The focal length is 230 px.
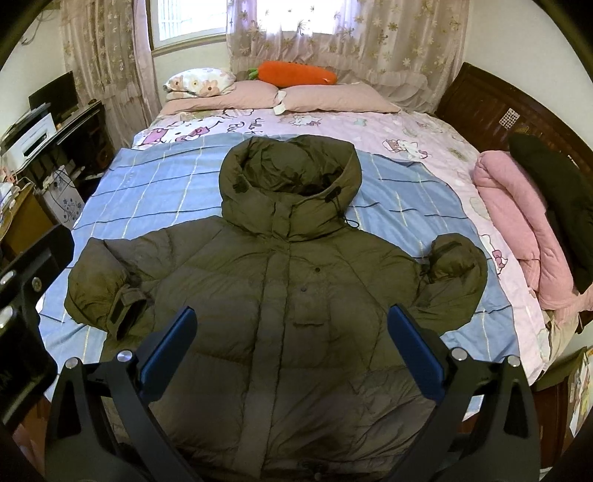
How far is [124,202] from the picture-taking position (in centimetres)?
57.3

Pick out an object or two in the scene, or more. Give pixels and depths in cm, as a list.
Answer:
- pink cartoon-cat sheet [407,125]: 104.8 cm
- light blue blanket [155,193]: 59.9 cm
- orange carrot plush [296,74]: 111.4 cm

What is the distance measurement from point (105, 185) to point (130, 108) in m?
1.00

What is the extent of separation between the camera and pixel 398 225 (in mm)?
545

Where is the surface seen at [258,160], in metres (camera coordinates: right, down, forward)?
(-0.080, -0.193, 0.513)

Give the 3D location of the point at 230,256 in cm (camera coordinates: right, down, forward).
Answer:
(-12.7, 2.8, 45.2)

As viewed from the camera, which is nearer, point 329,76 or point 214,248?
point 214,248

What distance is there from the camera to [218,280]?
41.9 centimetres

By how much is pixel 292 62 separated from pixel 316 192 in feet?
4.02

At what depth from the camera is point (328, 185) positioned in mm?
517

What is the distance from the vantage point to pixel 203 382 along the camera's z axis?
0.948ft

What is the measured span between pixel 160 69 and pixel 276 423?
191.1 centimetres

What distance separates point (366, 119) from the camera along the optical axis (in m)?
1.02

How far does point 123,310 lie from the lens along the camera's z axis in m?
0.30

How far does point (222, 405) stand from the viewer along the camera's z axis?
10.47 inches

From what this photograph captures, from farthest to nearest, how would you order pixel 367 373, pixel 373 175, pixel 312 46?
pixel 312 46, pixel 373 175, pixel 367 373

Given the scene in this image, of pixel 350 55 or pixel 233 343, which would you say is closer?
pixel 233 343

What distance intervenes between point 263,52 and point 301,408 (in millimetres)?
1659
